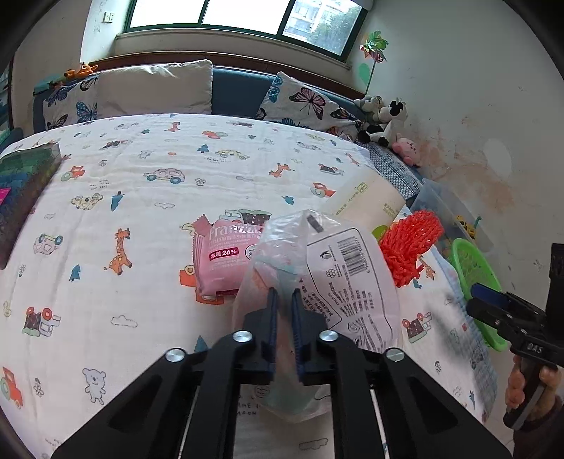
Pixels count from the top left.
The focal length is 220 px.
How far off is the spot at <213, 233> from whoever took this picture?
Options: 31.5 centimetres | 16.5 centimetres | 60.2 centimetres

16.5 centimetres

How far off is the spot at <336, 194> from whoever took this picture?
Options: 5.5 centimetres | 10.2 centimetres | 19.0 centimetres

19.0 centimetres

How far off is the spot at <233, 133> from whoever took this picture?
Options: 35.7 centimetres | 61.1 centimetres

35.7 centimetres

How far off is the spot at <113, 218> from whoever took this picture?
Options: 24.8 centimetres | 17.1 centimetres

17.1 centimetres

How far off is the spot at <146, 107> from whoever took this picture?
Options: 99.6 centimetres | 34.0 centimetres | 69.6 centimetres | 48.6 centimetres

69.6 centimetres

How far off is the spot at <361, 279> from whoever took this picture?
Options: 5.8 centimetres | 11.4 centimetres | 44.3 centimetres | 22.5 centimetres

11.4 centimetres

